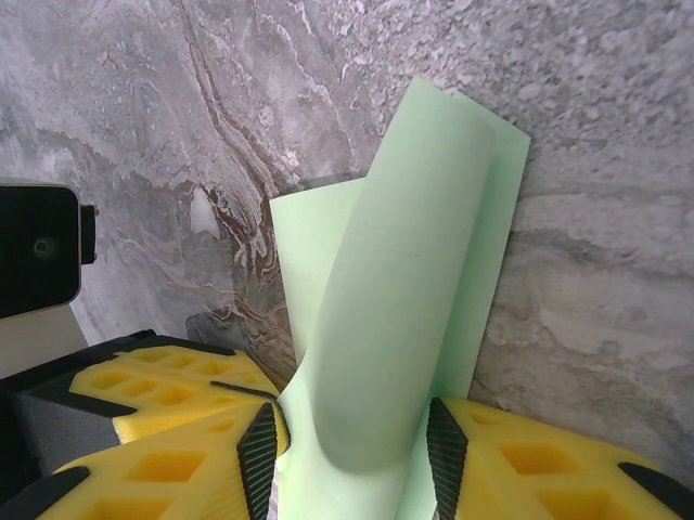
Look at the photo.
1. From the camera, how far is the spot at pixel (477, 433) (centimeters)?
7.3
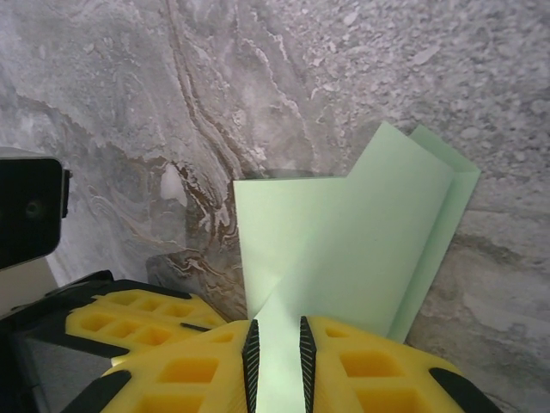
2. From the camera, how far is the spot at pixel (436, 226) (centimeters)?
8.0
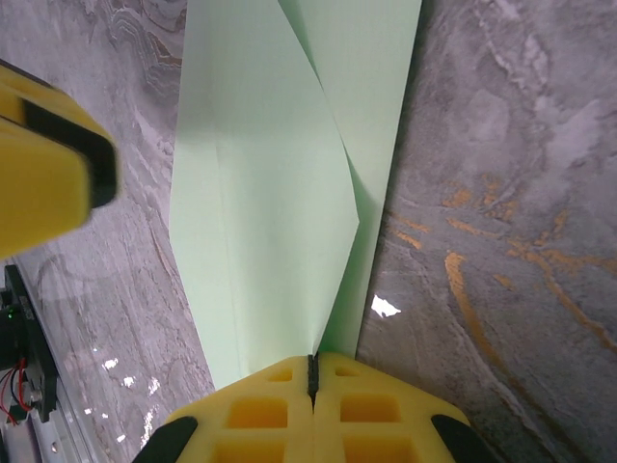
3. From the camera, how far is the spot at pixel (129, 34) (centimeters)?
16.4
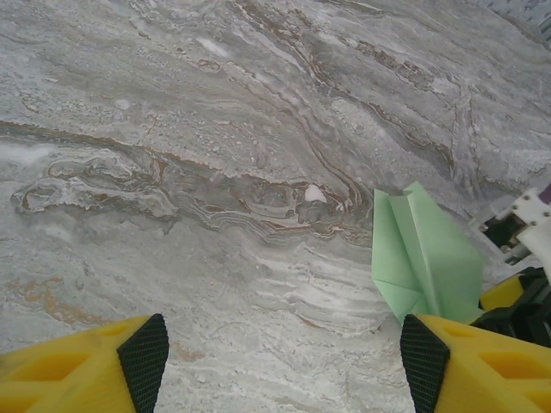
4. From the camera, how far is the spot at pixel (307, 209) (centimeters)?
30.1
